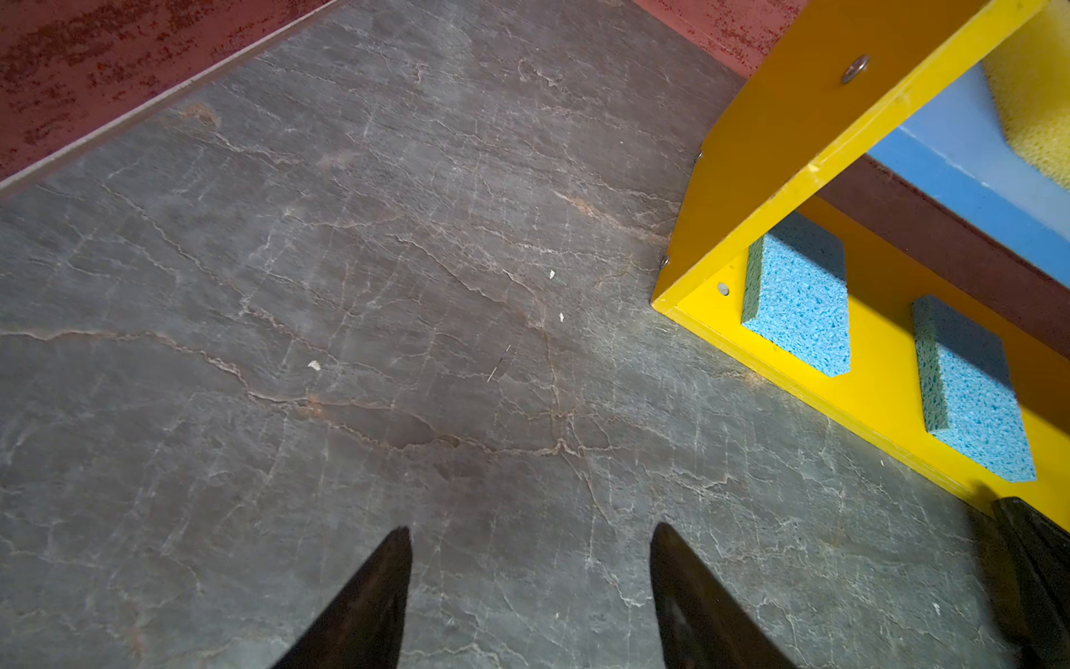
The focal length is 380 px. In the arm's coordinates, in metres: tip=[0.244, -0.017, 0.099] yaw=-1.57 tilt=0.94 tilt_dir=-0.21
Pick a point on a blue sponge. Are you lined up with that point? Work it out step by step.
Blue sponge: at (971, 410)
Going straight down, the gripper lands at: (470, 539)
Gap right in the image ≈ 0.353 m
Gap up in the image ≈ 0.072 m
Image right, in the arm's axes = (cos(yaw), sin(yaw)) = (cos(-1.57), sin(-1.57)) = (0.001, -1.000)
Image up, in the arm's axes = (-sin(yaw), cos(yaw)) = (1.000, 0.001)
Move = gap right × image right + gap up × image up = 0.353 × (0.001, -1.000) + 0.072 × (1.000, 0.001) = (0.072, -0.353) m
Goal = tip + move = (0.244, -0.017) + (0.072, -0.353) = (0.316, -0.370) m
Length of the move = √(0.072² + (-0.353)²) = 0.360 m
Lined up (within 0.02 m)? 0.360 ≥ 0.02, so no
